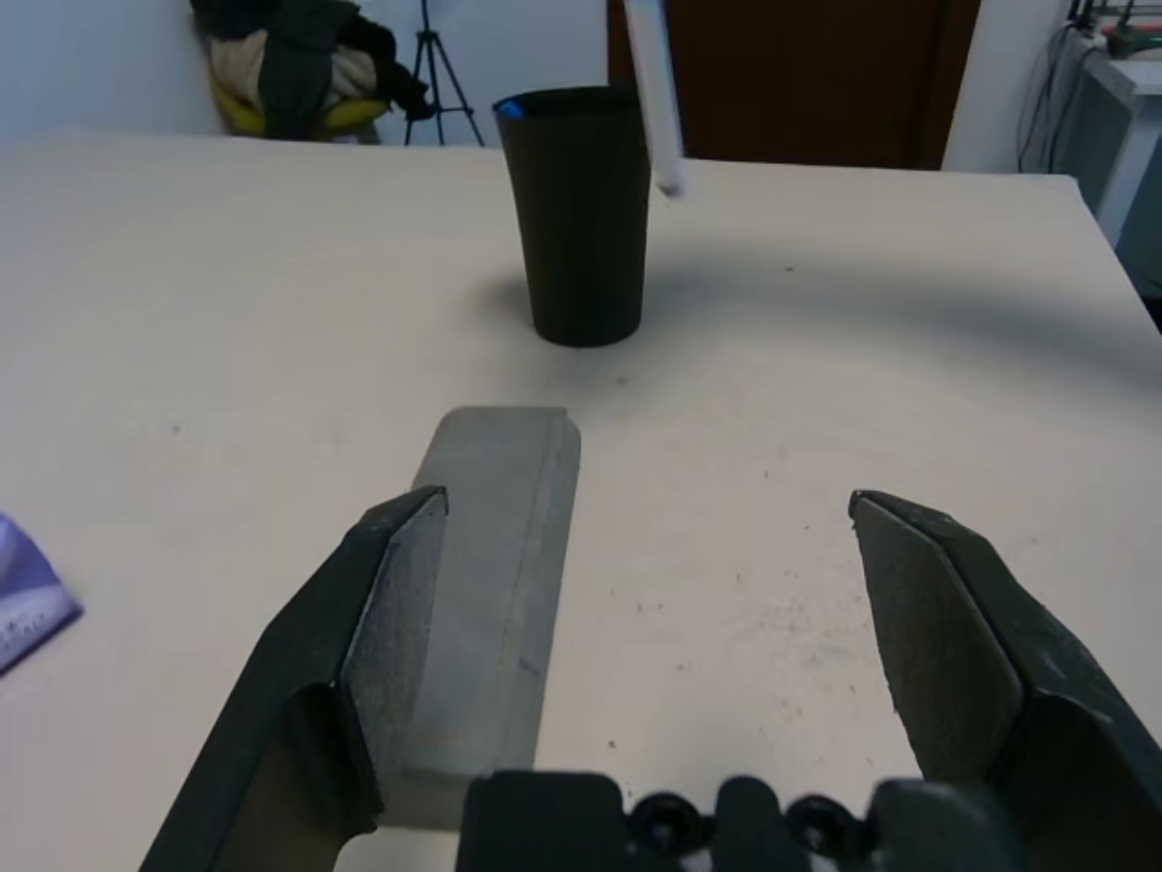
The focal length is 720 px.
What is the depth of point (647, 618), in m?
0.225
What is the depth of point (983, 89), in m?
1.718
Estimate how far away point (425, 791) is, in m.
0.167
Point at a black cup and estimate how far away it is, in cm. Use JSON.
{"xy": [574, 140], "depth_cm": 30.5}
